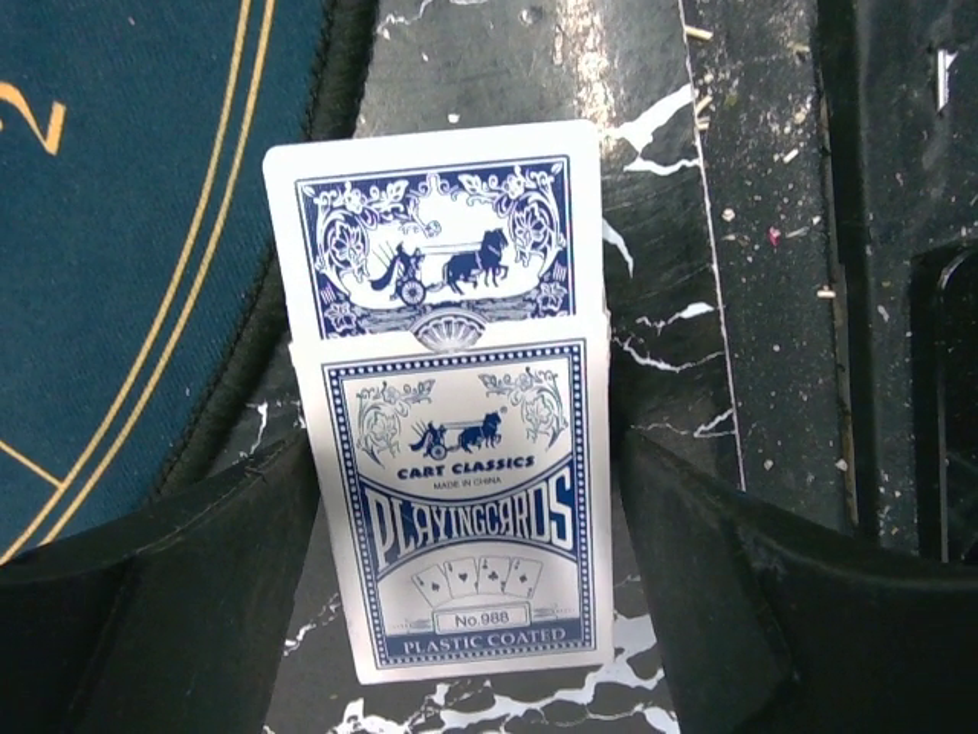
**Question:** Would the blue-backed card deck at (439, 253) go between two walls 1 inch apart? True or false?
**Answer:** false

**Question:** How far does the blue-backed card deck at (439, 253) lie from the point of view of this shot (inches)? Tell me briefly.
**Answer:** The depth of the blue-backed card deck at (439, 253) is 4.6 inches.

